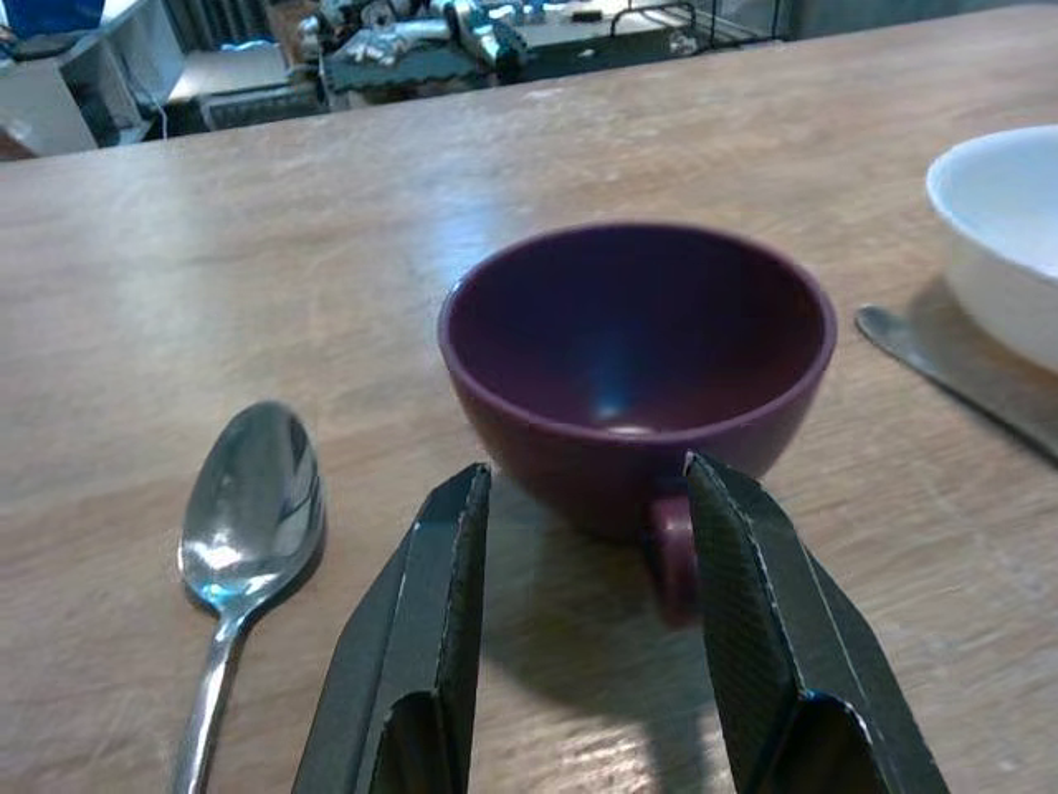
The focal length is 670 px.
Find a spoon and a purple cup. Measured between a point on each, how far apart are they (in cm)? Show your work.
Spoon: pixel (245, 538), depth ≈ 18.6 cm
Purple cup: pixel (637, 373), depth ≈ 21.2 cm
Gap in the image plane ≈ 12.2 cm
Depth gap = 21.2 - 18.6 = 2.6 cm
Distance = √(gap in the image plane² + depth gap²) = √(12.2² + 2.6²) = 12.5 cm
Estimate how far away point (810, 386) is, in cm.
13.9
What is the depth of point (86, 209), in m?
0.43
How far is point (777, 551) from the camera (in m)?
0.08
